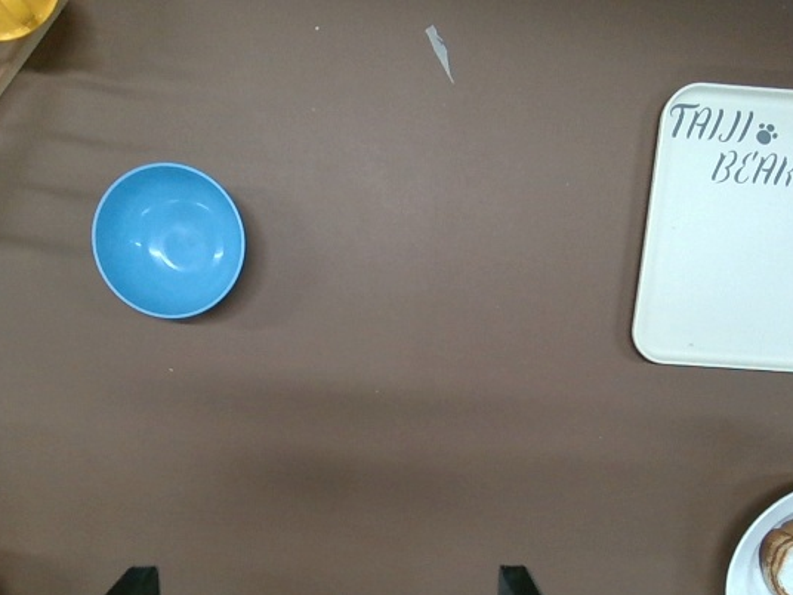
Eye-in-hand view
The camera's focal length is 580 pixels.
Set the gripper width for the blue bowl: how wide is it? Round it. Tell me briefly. 13 cm, roughly.
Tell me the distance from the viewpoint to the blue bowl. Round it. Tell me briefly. Estimated at 54 cm.
